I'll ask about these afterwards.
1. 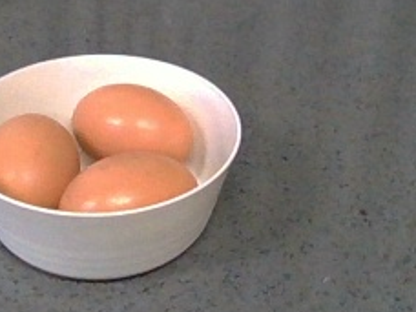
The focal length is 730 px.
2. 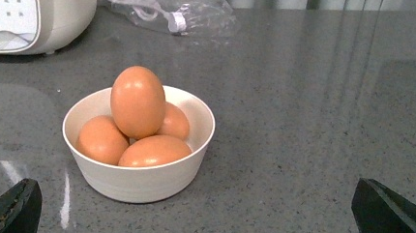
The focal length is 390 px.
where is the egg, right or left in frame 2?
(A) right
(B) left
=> B
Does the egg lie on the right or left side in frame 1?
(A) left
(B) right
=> A
